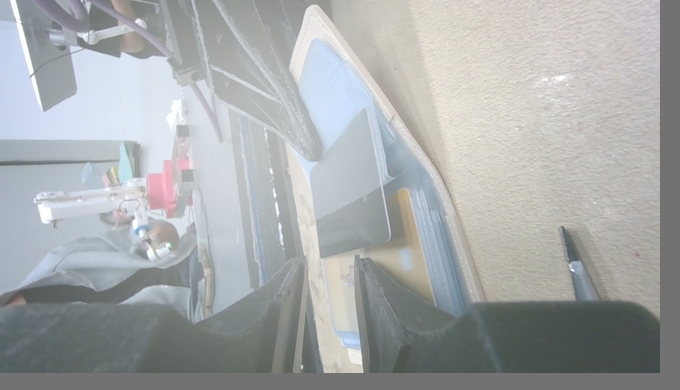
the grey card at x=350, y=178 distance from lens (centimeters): 16.1
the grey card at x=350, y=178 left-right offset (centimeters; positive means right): 0.9
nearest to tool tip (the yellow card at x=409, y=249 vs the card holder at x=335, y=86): yellow card
